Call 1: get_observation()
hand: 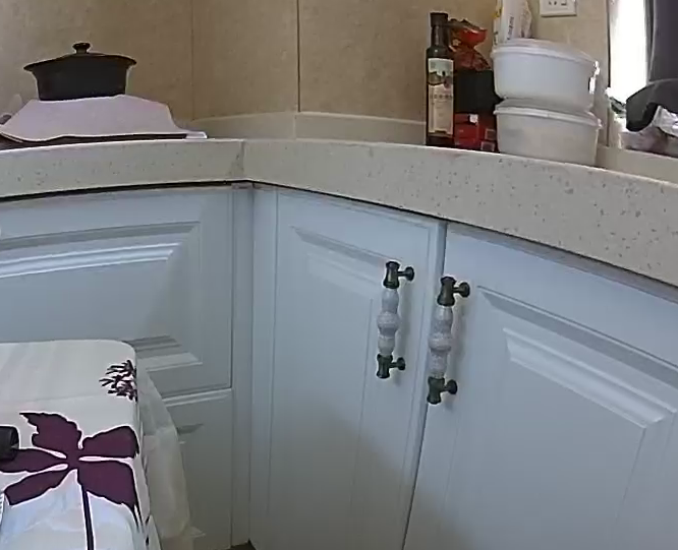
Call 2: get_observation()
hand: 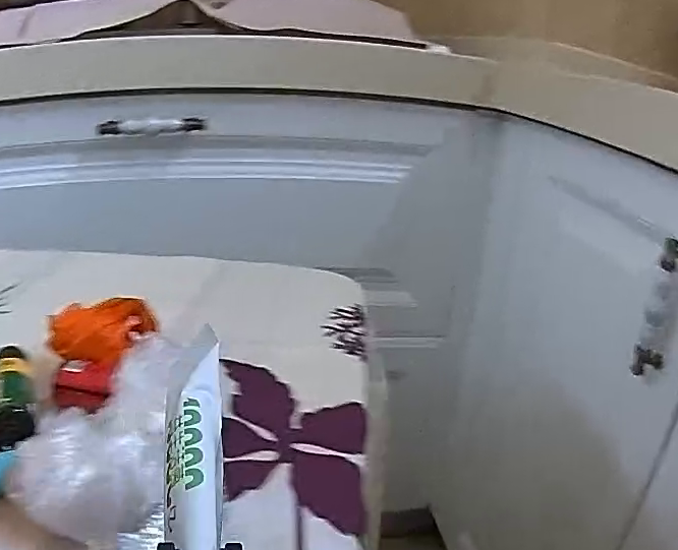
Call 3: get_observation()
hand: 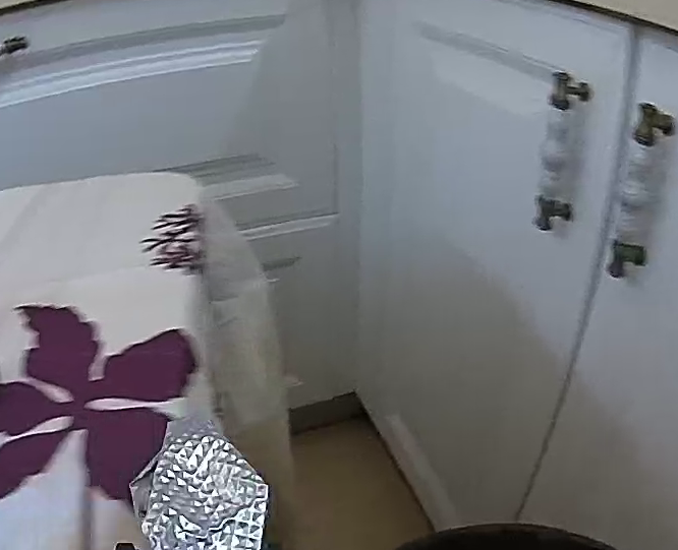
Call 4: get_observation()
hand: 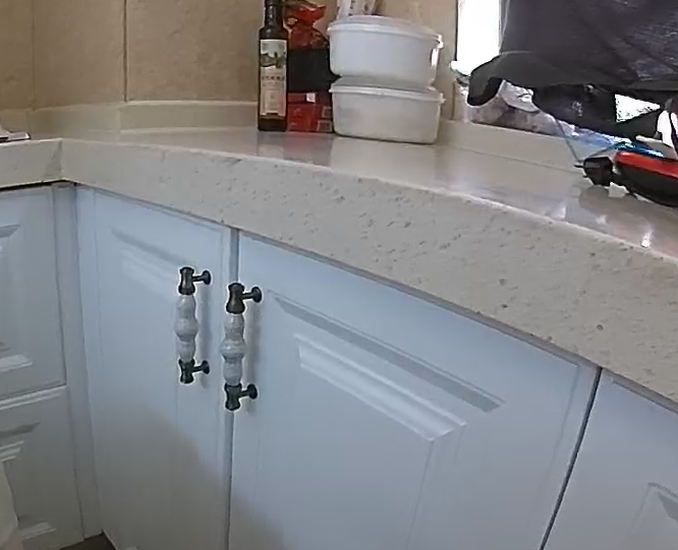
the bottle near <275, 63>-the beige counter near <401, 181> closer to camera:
beige counter
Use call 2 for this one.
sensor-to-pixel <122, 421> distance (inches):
7.8
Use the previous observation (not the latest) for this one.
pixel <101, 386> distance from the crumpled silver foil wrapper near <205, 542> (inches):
4.3
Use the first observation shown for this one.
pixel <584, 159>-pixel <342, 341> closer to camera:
pixel <342, 341>
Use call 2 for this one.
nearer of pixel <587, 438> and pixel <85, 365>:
pixel <85, 365>
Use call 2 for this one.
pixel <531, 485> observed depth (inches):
27.2
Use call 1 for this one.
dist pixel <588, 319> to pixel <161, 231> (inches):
23.5
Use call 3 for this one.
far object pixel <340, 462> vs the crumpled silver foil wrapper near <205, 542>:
pixel <340, 462>
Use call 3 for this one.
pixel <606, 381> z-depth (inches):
17.8
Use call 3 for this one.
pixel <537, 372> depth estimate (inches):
21.0
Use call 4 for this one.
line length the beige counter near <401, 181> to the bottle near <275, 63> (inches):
26.4
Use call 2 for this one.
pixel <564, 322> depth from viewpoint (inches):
25.5
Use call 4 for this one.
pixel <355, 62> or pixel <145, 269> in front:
pixel <145, 269>
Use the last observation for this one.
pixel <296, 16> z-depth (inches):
38.9
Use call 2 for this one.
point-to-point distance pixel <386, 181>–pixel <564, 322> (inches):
10.7
